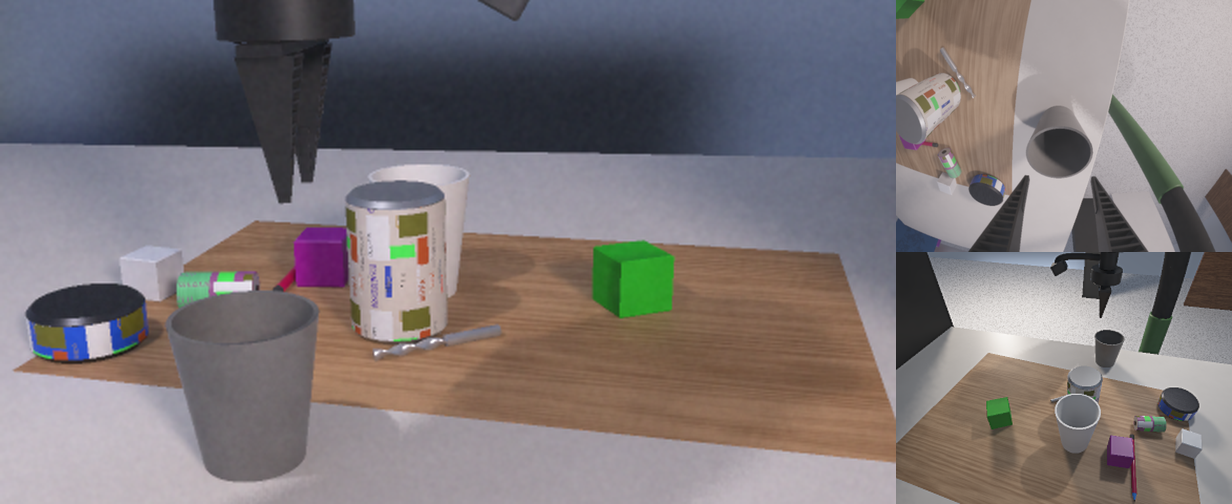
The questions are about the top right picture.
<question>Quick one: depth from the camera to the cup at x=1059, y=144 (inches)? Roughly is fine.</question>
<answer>Its depth is about 11 in.</answer>
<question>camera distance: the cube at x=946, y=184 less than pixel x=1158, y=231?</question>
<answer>Yes.</answer>
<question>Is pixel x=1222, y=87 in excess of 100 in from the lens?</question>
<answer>No.</answer>
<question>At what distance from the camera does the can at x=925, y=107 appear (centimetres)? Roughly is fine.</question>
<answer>The can at x=925, y=107 sits about 16 cm away.</answer>
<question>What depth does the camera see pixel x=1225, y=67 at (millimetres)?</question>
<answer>Approximately 1078 mm.</answer>
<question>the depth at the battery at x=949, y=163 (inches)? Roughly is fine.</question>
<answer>Roughly 11 in from the viewpoint.</answer>
